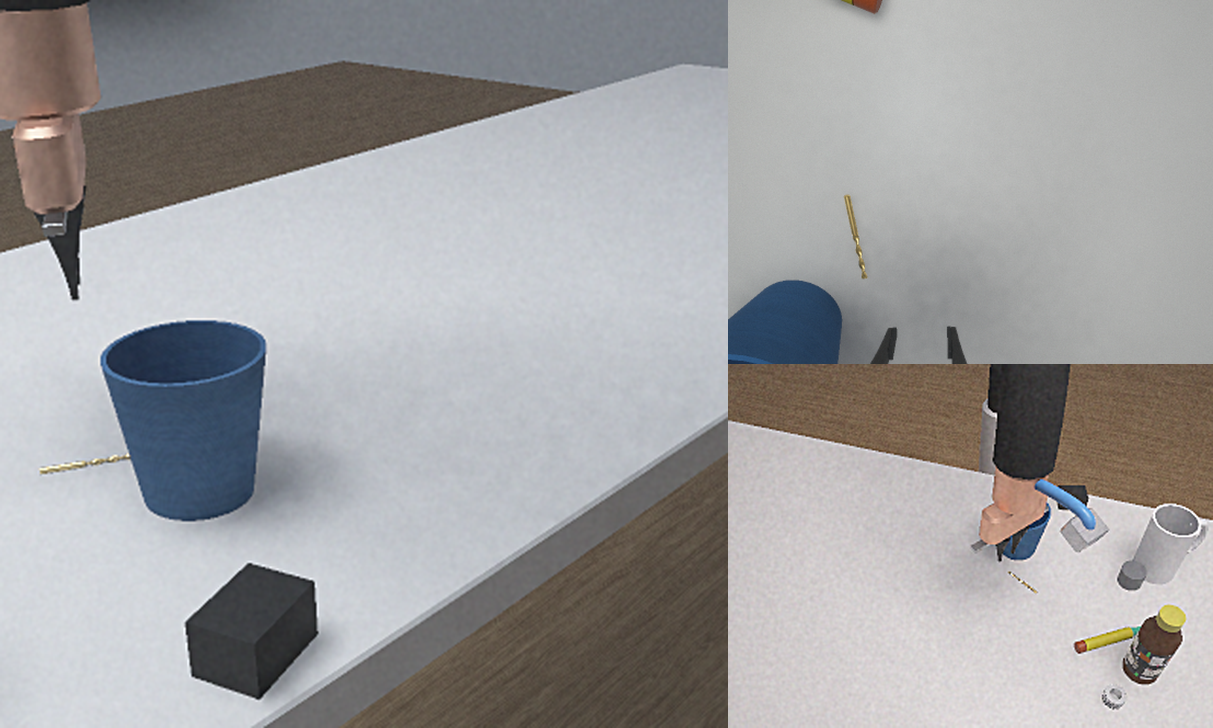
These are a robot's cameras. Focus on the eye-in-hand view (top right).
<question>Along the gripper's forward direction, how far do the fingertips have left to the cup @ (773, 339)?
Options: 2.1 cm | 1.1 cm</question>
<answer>2.1 cm</answer>
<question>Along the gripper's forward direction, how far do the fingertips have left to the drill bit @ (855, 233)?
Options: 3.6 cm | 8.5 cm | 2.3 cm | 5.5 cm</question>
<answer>8.5 cm</answer>
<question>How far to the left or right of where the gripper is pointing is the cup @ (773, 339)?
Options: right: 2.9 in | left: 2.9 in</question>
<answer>left: 2.9 in</answer>
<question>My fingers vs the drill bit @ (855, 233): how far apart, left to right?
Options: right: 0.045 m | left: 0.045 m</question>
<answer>left: 0.045 m</answer>
